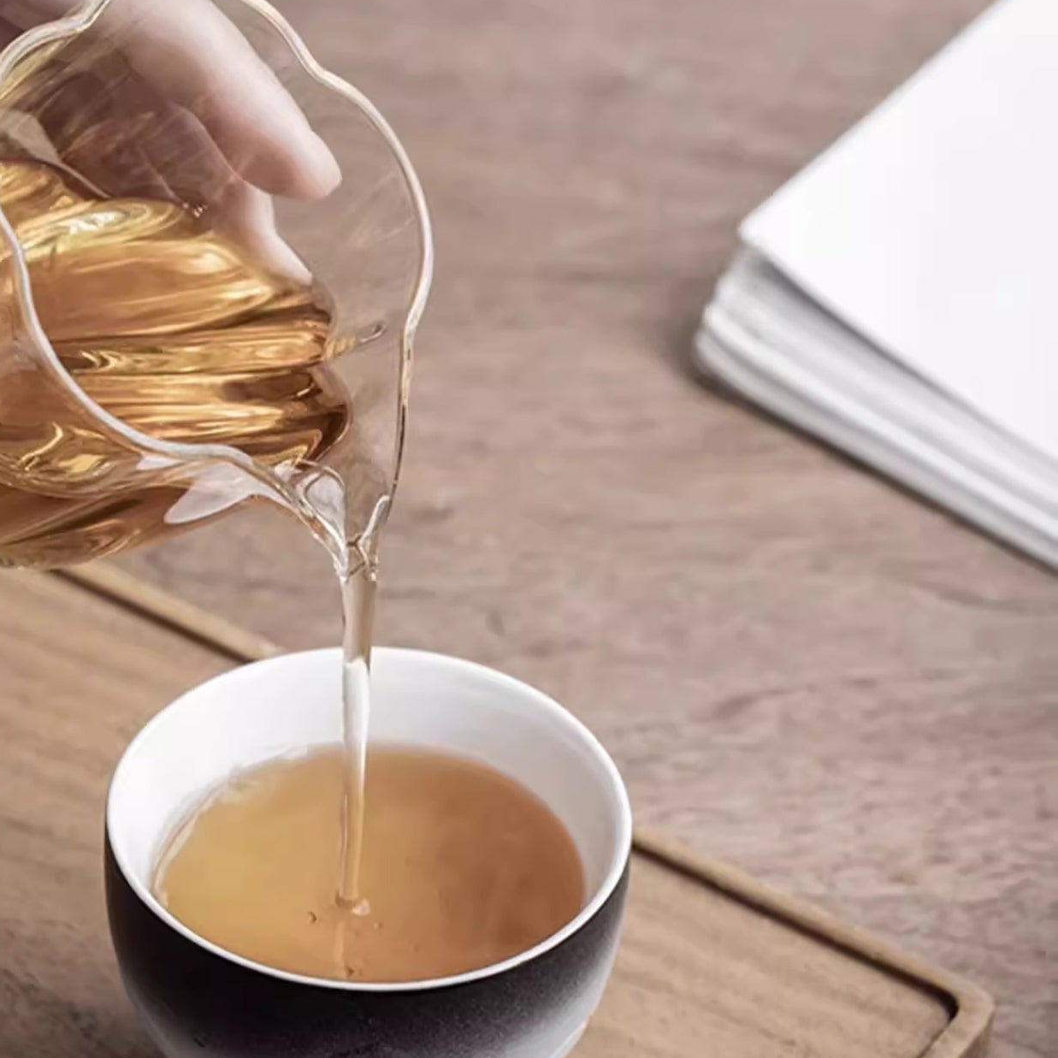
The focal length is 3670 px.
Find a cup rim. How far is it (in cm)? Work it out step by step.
Location: (422, 983)
Opposite edges: (105, 821), (629, 821)
Span in the image = 629 − 105 = 524 px
Real span ≈ 7.5 cm
Depth = focal length × real span / span in the image = 3670 × 7.5 / 524 = 52.5 cm
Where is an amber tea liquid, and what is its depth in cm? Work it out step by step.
Location: (412, 869)
Opposite edges: (162, 869), (582, 872)
Span in the image = √((582 − 162)² + (872 − 869)²) = 420 px
Real span ≈ 6.2 cm
Depth = focal length × real span / span in the image = 3670 × 6.2 / 420 = 54.2 cm
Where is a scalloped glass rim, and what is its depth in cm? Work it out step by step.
Location: (17, 251)
Opposite edges: (71, 15), (398, 452)
Span in the image = √((398 − 71)² + (452 − 15)²) = 546 px
Real span ≈ 7.5 cm
Depth = focal length × real span / span in the image = 3670 × 7.5 / 546 = 50.4 cm
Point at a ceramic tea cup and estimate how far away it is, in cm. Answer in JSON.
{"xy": [356, 1025], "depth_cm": 49.4}
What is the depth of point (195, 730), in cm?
54.8
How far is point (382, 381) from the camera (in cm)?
52.7
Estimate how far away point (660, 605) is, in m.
0.647
